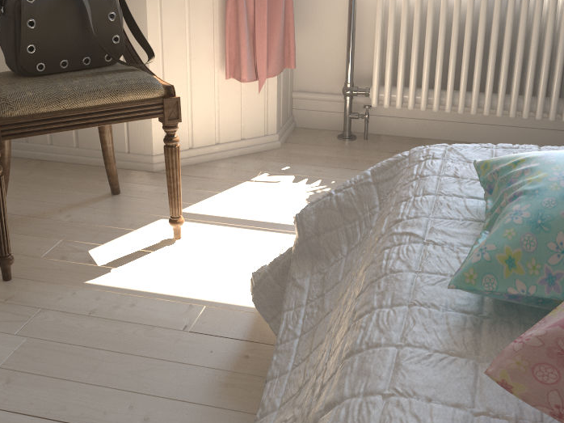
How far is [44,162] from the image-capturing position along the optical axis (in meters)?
2.63

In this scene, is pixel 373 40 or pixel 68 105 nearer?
pixel 68 105

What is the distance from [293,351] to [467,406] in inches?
20.5

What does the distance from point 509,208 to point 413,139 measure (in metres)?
2.12

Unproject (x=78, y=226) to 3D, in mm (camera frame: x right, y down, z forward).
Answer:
(-607, 42, 2145)

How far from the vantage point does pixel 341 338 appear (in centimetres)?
88

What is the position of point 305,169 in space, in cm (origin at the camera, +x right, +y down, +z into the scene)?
(9, -15, 260)

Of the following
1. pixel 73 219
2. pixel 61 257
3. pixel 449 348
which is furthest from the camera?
pixel 73 219

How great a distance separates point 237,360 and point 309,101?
165 centimetres

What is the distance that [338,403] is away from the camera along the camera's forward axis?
705mm

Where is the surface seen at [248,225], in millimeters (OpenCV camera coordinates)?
(-101, 40, 2167)

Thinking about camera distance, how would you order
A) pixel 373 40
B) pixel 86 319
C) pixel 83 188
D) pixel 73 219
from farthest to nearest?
pixel 373 40 → pixel 83 188 → pixel 73 219 → pixel 86 319

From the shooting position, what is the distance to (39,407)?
142cm

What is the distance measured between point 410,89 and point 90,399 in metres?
1.76

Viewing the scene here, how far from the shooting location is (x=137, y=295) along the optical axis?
1.80 meters

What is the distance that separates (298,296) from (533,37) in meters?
1.72

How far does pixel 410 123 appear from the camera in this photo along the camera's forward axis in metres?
2.93

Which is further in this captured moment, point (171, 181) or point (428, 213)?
point (171, 181)

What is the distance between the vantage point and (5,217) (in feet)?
5.87

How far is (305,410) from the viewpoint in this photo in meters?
0.86

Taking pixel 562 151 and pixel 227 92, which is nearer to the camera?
pixel 562 151

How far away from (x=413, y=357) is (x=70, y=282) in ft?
4.27

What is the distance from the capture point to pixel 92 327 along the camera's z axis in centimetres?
167
